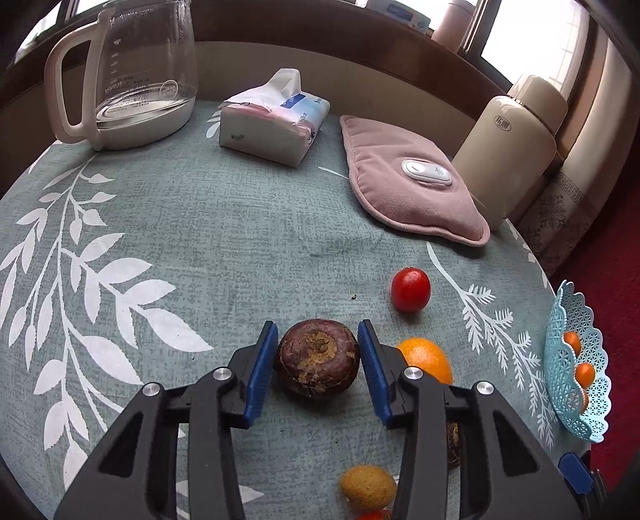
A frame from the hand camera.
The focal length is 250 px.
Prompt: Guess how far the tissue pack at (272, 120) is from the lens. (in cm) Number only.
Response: 19.6

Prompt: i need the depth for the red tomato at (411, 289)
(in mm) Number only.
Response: 150

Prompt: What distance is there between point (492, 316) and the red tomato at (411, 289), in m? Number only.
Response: 0.112

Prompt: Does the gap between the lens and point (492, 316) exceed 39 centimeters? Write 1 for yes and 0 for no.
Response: 0

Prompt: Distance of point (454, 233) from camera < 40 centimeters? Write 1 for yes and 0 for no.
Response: 1

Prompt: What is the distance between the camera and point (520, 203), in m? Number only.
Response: 0.652

